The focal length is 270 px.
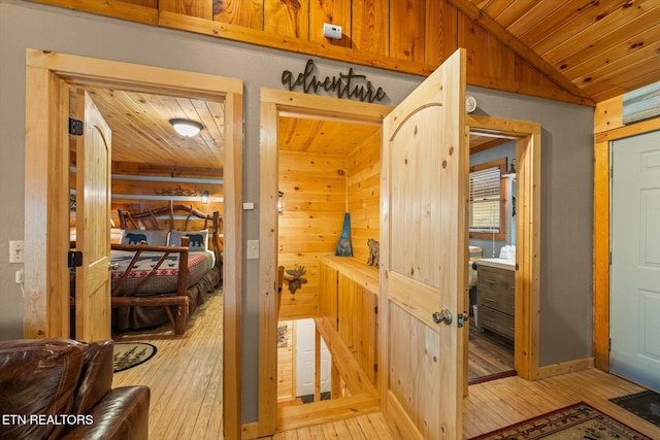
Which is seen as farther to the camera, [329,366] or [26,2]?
[329,366]

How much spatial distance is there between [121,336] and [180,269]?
1.03m

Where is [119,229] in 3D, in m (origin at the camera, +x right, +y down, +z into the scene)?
(-4.40, 0.19, 5.55)

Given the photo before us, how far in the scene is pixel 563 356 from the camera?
92.4 inches

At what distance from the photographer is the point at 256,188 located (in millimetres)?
1651

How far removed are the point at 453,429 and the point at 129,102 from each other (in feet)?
12.0

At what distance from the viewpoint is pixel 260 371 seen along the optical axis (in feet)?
5.40

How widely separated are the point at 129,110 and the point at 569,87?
14.2 feet

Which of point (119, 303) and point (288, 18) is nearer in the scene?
point (288, 18)

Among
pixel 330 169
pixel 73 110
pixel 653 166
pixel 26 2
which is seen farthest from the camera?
pixel 330 169

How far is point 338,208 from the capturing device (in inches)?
172

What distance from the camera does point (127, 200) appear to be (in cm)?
559

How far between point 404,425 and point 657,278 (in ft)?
7.54

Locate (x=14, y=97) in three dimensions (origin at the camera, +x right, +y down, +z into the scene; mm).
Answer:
(-1591, -620, 1345)

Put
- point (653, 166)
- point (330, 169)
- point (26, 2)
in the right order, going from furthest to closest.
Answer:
point (330, 169) → point (653, 166) → point (26, 2)

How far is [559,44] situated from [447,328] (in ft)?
7.83

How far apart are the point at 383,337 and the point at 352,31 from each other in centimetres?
214

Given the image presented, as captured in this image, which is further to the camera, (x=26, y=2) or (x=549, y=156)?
(x=549, y=156)

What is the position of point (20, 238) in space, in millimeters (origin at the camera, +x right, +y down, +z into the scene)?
(-1587, 95, 1363)

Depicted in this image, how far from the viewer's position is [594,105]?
96.0 inches

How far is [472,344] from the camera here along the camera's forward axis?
3037 millimetres

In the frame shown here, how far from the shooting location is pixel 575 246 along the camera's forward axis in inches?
94.2

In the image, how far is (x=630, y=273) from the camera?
87.4 inches
